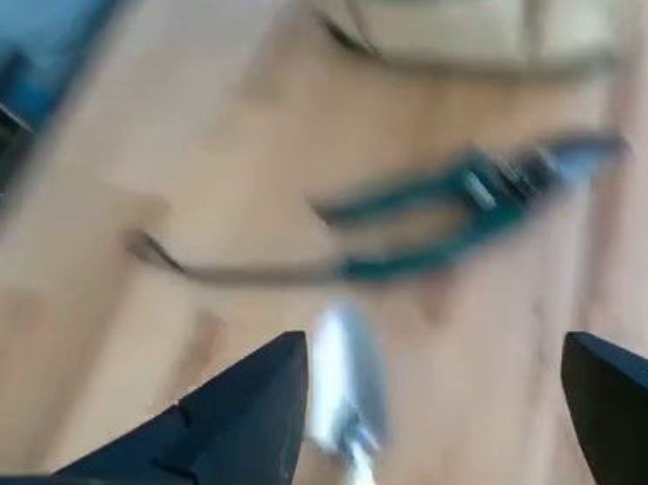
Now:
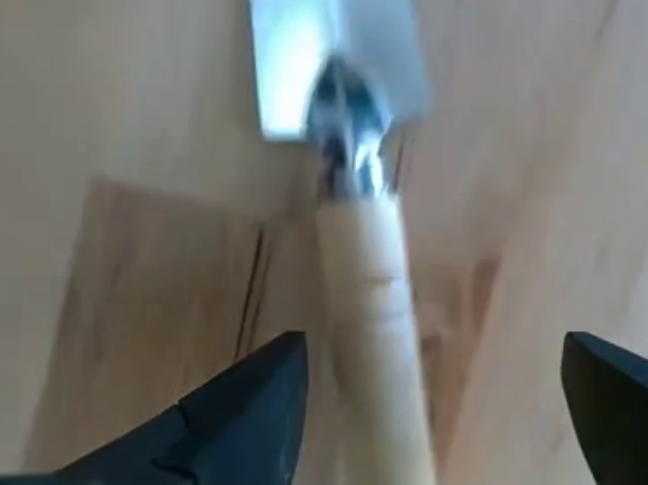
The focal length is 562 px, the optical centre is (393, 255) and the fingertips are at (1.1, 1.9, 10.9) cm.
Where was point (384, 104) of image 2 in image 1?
[374, 432]
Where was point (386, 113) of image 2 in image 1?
[375, 436]
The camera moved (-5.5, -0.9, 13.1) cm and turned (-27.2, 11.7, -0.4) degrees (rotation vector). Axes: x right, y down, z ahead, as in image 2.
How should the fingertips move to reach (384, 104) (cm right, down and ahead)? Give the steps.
Same point in image 1: (374, 432)
Lens distortion: small
Without the rotation = (374, 432) rotated by (27.2, -11.7, 0.4) degrees = (257, 158)
Parallax in x = 257 − 384 = -127 px
Pixels from centre = 257 − 393 = -136 px
Depth = (focal length × move right − pixels from centre × move ahead) ÷ parallax = (562 × (-5.5) − (-136) × 13.1) ÷ (-127) = (-3091 − (-1781.6)) ÷ (-127) = -1309.4 ÷ (-127) = 10.3 cm
Right of the camera = (x − centre x) × depth ÷ focal length = (384 − 393) × 10.3 ÷ 562 = -0.2 cm
Down from the camera = (y − centre y) × depth ÷ focal length = (104 − 255) × 10.3 ÷ 562 = -2.8 cm
From the fingertips = (right, down, depth) − fingertips = (-0.2, -2.8, 10.3) − (1.1, 1.9, 10.9) = (-1.3, -4.7, -0.6) cm
Between the fingers? no
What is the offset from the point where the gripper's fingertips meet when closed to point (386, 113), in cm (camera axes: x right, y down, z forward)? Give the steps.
Same point in image 1: (375, 436)
Lens distortion: small
Without the rotation = (375, 436) rotated by (27.2, -11.7, 0.4) degrees = (258, 162)
Parallax in x = 258 − 386 = -128 px
Pixels from centre = 258 − 393 = -135 px
Depth = (focal length × move right − pixels from centre × move ahead) ÷ parallax = (562 × (-5.5) − (-135) × 13.1) ÷ (-128) = (-3091 − (-1768.5)) ÷ (-128) = -1322.5 ÷ (-128) = 10.3 cm
Right of the camera = (x − centre x) × depth ÷ focal length = (386 − 393) × 10.3 ÷ 562 = -0.1 cm
Down from the camera = (y − centre y) × depth ÷ focal length = (113 − 255) × 10.3 ÷ 562 = -2.6 cm
From the fingertips = (right, down, depth) − fingertips = (-0.1, -2.6, 10.3) − (1.1, 1.9, 10.9) = (-1.2, -4.5, -0.6) cm
Between the fingers? no
